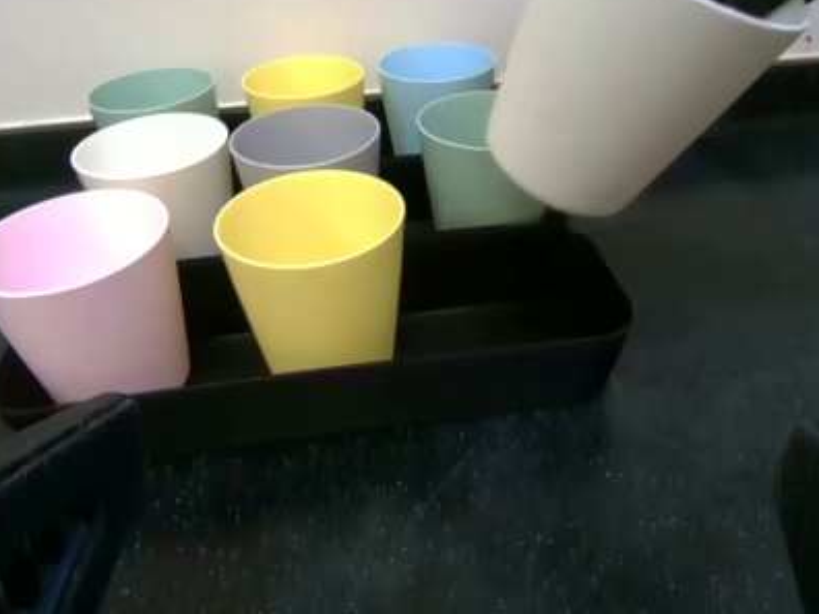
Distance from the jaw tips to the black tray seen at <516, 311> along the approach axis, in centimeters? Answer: 22 centimeters
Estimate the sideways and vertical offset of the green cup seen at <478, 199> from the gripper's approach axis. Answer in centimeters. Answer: 1 centimeter to the right and 6 centimeters down
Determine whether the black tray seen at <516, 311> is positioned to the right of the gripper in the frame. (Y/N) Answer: Y
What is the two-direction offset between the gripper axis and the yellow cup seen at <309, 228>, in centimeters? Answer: 7 centimeters to the left and 5 centimeters down
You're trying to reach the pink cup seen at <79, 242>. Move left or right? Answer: Left
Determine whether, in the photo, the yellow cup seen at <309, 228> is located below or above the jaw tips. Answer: Above
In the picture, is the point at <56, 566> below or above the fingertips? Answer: Below
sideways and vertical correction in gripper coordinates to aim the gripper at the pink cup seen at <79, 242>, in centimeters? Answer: 16 centimeters to the left and 5 centimeters down
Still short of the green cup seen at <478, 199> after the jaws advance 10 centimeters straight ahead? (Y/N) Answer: Y
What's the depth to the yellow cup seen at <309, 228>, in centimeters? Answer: 30 centimeters
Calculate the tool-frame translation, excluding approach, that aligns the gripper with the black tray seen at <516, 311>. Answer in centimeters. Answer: 3 centimeters to the right and 11 centimeters down
